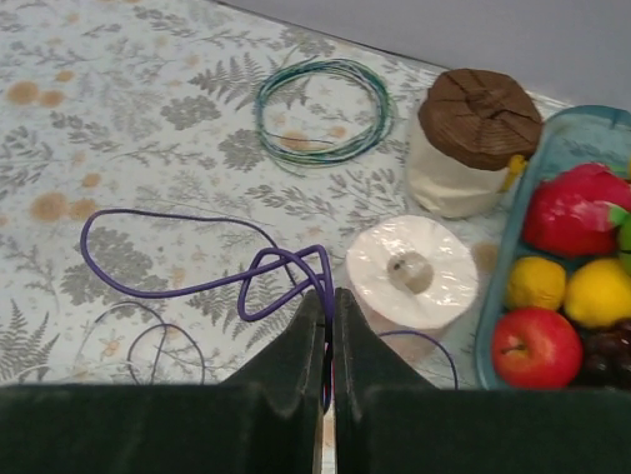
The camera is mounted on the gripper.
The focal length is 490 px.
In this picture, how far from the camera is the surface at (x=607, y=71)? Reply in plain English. It's roughly 57.1 centimeters from the lens.
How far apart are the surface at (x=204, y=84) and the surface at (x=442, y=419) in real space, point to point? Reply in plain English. I get 66.2 centimeters.
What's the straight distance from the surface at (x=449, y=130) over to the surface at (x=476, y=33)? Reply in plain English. 22.6 centimeters or so.
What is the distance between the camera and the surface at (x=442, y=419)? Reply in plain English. It's about 3.2 centimeters away.
